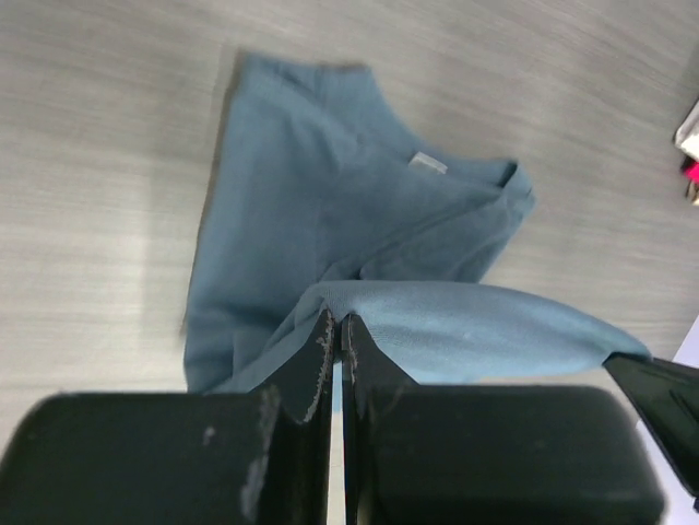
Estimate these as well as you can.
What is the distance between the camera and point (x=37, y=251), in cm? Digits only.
23.3
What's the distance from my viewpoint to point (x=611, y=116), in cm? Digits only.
37.7
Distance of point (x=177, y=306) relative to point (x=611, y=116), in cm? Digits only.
39.2
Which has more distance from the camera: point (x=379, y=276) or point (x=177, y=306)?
point (x=379, y=276)
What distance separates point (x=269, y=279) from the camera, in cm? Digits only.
29.4
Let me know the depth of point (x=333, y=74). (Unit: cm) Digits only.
26.2
